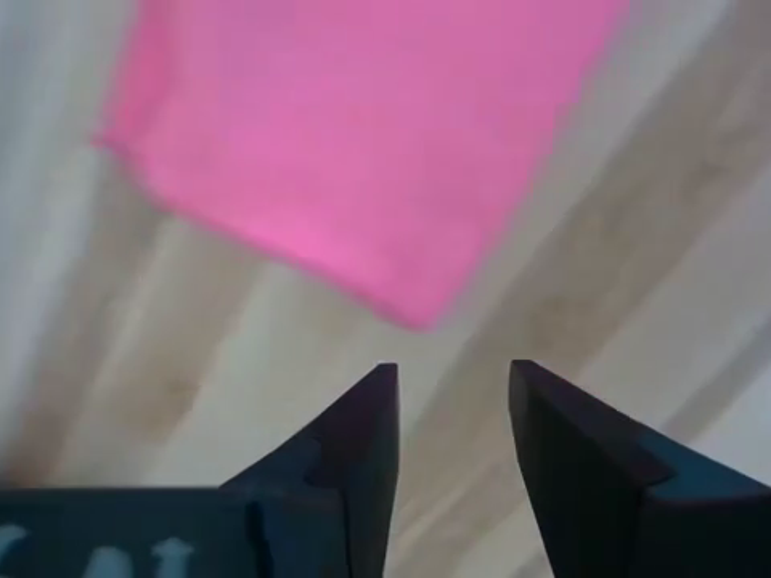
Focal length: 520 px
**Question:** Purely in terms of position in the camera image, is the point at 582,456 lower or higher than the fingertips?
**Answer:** Lower

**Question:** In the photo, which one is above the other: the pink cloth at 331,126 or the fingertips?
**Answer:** The pink cloth at 331,126

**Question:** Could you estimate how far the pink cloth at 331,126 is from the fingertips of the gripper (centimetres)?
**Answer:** Approximately 12.4 centimetres

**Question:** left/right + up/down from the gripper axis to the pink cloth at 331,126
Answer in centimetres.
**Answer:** Left: 3.7 centimetres; up: 4.8 centimetres

